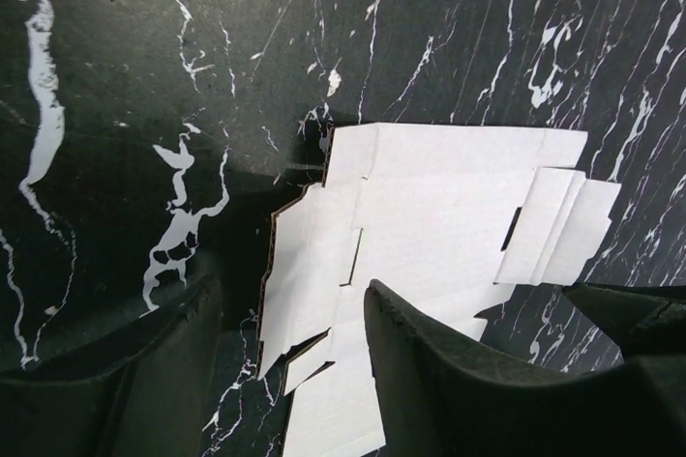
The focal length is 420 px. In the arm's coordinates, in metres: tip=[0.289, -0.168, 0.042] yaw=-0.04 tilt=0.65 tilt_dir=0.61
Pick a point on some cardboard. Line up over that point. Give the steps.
Cardboard: at (402, 222)
Spot straight below the gripper: (273, 261)
Offset right in the picture ≈ 0.073 m
Offset up in the picture ≈ -0.006 m (measured parallel to the ground, though from here the point appears above the landing spot)
Picture right, in the arm's axes = (cos(yaw), sin(yaw)) = (cos(-0.04), sin(-0.04)) = (0.999, -0.040)
Picture up, in the arm's axes = (-sin(yaw), cos(yaw)) = (0.040, 0.999)
Move = offset right × picture right + offset up × picture up = 0.073 × (0.999, -0.040) + (-0.006) × (0.040, 0.999) = (0.073, -0.009) m
Target = tip + move = (0.289, -0.168) + (0.073, -0.009) = (0.362, -0.177) m
Length of the move = √(0.073² + (-0.009)²) = 0.074 m
Lined up to begin with (within 0.02 m)? 0.074 ≥ 0.02, so no
